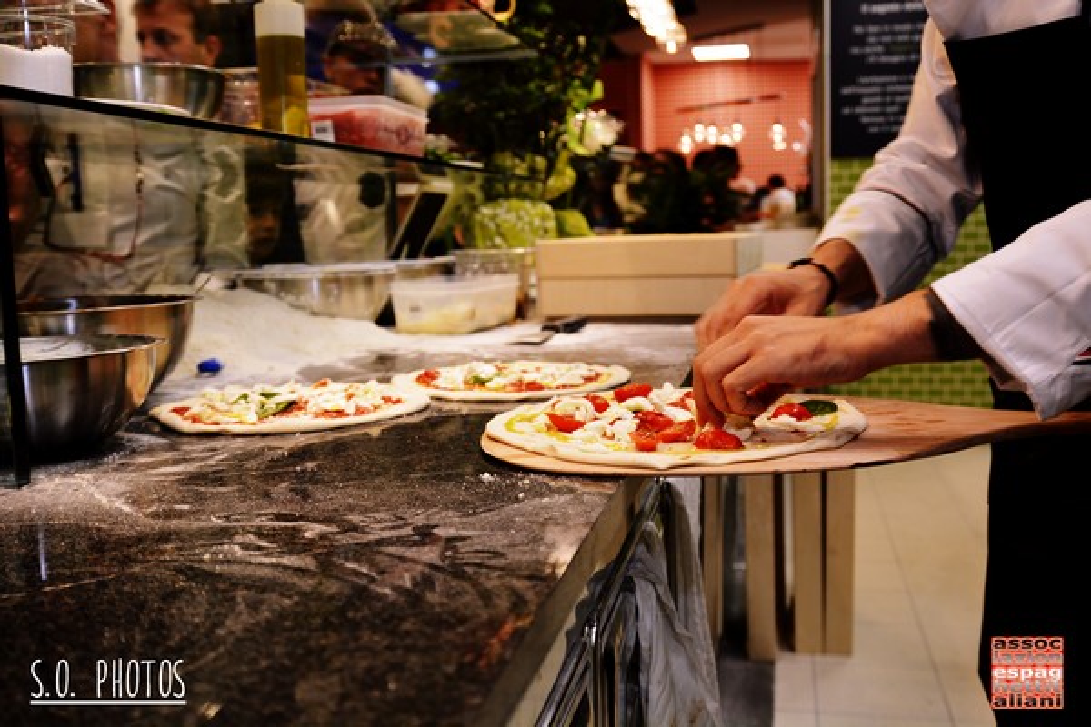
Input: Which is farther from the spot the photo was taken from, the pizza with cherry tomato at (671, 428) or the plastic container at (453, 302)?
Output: The plastic container.
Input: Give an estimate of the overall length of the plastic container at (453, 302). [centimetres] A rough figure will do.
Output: About 18 cm.
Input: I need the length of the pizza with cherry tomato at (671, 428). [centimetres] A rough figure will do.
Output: About 36 cm.
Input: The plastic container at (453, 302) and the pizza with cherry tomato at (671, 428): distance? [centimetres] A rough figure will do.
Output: About 82 cm.
